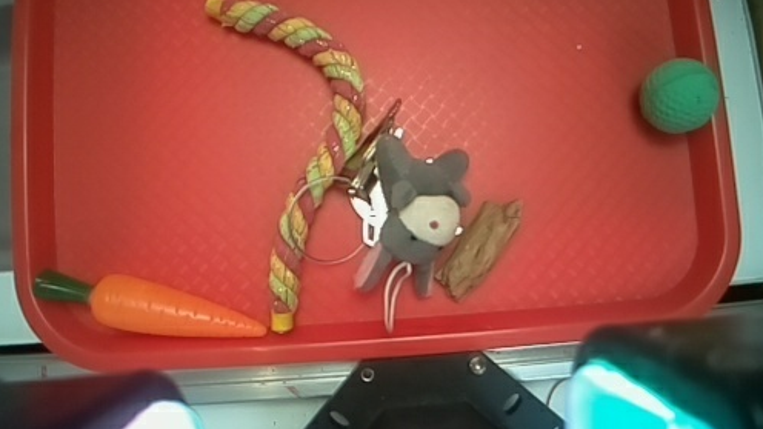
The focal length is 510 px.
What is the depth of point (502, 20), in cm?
31.1
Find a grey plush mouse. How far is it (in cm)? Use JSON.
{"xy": [414, 214], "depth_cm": 27.4}
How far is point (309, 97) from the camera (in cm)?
30.6
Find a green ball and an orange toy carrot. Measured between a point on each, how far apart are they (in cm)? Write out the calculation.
Green ball: pixel (679, 97), depth ≈ 28.3 cm
Orange toy carrot: pixel (173, 305), depth ≈ 28.2 cm
Offset across the image ≈ 31.0 cm
Depth offset = 28.3 - 28.2 = 0.1 cm
Straight-line distance = √(offset across the image² + depth offset²) = √(31.0² + 0.1²) = 31.0 cm
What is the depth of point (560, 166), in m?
0.307
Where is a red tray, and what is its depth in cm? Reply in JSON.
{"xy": [571, 0], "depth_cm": 31.3}
